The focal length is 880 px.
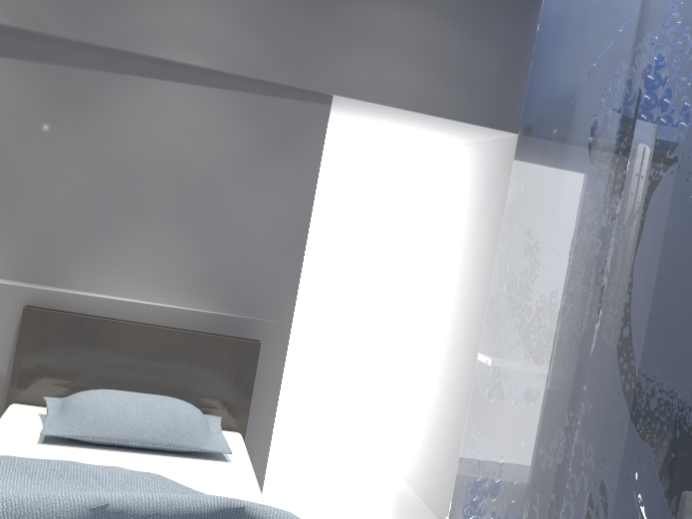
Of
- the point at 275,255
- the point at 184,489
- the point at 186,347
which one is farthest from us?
the point at 275,255

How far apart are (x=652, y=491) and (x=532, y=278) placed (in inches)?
52.1

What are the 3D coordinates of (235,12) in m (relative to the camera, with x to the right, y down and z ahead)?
(-0.50, -1.12, 3.99)

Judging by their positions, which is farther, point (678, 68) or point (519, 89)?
point (519, 89)

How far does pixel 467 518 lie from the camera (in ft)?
13.7

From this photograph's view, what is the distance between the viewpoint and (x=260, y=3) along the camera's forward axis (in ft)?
13.2

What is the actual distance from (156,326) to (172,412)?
1.85ft

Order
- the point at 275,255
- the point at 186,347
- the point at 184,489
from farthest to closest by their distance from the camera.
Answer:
the point at 275,255
the point at 186,347
the point at 184,489

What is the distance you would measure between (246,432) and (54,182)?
145 centimetres

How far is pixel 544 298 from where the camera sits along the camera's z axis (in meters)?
3.77

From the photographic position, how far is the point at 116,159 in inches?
157

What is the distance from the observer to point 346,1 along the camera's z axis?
4112 millimetres

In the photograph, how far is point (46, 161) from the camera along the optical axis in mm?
3914

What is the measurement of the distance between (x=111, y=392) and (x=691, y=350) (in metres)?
2.15

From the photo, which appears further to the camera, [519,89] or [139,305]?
[519,89]

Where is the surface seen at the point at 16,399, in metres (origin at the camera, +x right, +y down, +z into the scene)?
(-1.40, 0.60, 3.73)

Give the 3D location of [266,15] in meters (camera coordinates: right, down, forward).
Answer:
(-0.37, -1.12, 4.03)

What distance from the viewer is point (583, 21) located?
383 centimetres

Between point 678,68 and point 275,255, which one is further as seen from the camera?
point 275,255

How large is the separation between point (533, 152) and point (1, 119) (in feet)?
7.92

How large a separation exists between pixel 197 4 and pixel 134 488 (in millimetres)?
2205

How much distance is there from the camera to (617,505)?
293cm

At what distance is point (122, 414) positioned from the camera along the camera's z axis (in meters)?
3.37
